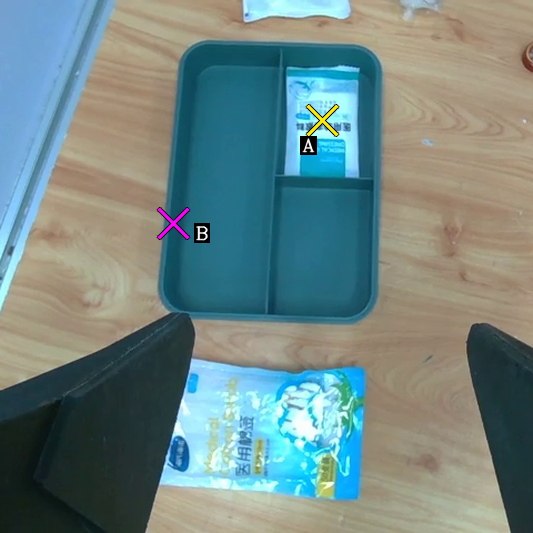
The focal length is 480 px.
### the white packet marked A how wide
Approx. 5.7 cm.

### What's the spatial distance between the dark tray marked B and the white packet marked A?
Approx. 14.3 cm.

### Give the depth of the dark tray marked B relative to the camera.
Approx. 35.9 cm.

